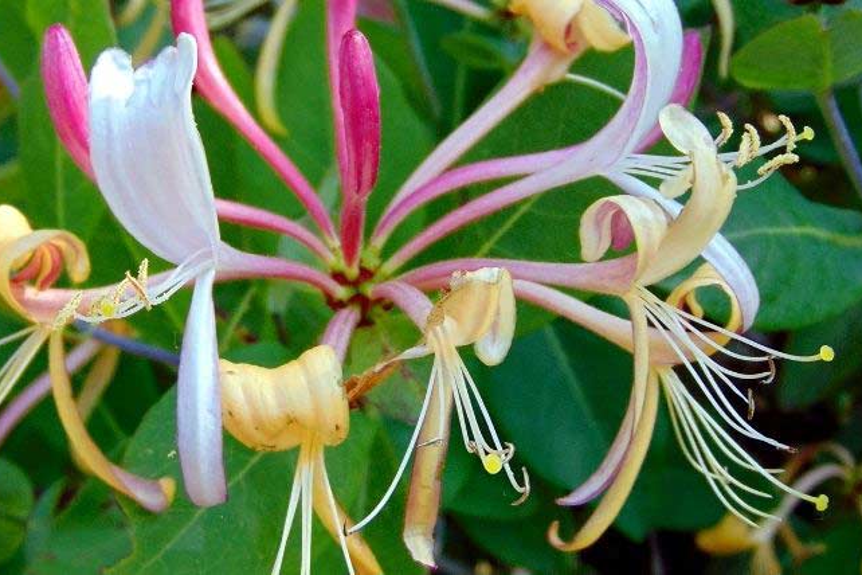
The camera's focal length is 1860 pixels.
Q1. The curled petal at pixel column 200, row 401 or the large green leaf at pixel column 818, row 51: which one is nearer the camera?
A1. curled petal

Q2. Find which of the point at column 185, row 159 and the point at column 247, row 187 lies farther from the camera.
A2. point at column 247, row 187

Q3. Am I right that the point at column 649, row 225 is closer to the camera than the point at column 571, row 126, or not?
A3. Yes.

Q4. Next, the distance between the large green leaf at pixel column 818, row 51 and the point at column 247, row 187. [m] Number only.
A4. 0.069

